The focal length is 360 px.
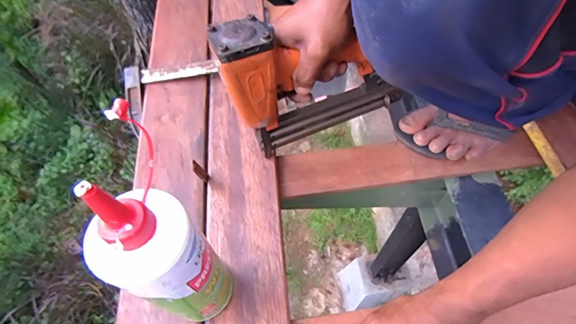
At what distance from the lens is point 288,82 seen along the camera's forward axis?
1.334 feet

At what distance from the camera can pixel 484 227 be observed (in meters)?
0.46

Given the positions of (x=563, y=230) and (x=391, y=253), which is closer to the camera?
(x=563, y=230)

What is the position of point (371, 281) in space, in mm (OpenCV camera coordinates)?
(521, 745, 2212)

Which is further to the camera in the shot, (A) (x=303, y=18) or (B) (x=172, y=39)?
(B) (x=172, y=39)

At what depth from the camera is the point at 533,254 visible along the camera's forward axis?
0.28 meters

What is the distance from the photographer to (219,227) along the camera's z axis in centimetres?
44.2

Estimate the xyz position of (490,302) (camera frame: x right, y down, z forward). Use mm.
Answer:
(188, 130, 320)

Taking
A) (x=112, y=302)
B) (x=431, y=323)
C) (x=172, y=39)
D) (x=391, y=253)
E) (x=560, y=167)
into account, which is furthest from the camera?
(x=112, y=302)

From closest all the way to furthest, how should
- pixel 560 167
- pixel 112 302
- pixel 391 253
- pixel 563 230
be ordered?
1. pixel 563 230
2. pixel 560 167
3. pixel 391 253
4. pixel 112 302

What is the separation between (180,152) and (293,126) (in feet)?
0.52

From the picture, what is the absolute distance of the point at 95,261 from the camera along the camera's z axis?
0.25 m

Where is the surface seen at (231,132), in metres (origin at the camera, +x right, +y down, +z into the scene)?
(-0.077, -0.042, 0.510)

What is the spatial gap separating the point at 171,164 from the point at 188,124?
0.07 m

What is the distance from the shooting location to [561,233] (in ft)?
0.89

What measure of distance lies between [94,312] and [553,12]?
270.8cm

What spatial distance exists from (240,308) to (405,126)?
0.32 metres

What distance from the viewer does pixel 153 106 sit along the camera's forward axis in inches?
21.17

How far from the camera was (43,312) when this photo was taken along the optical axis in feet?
7.39

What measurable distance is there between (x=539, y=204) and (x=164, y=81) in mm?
507

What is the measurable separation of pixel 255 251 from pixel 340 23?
0.873 ft

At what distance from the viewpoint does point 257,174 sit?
0.47m

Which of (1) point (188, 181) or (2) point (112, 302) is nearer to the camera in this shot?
(1) point (188, 181)
